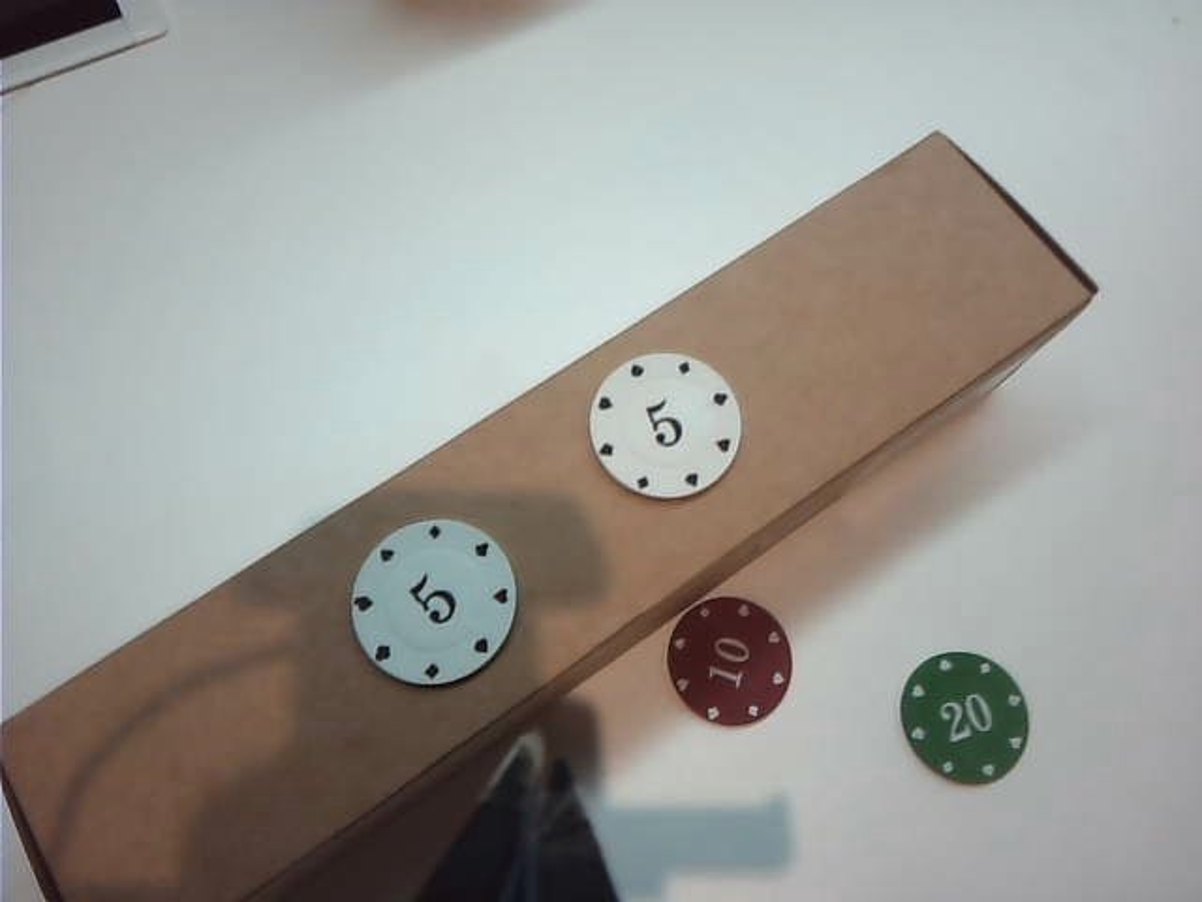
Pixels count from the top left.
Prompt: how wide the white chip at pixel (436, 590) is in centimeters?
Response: 3.8 centimeters.

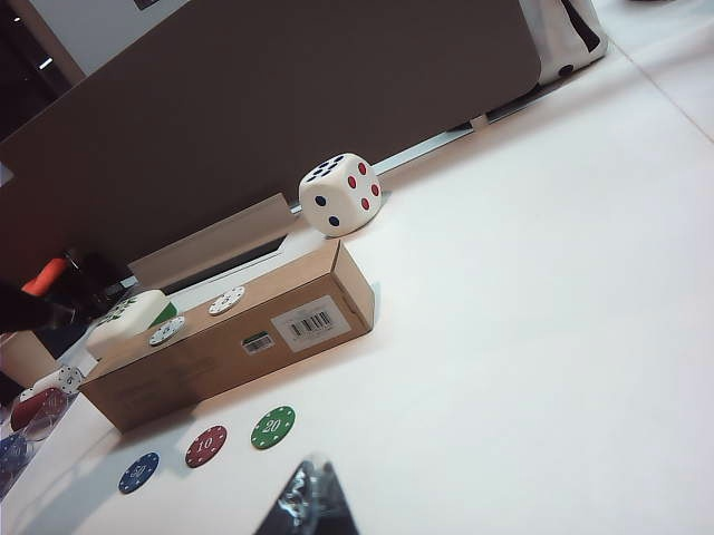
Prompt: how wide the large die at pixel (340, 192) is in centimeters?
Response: 10.8 centimeters.

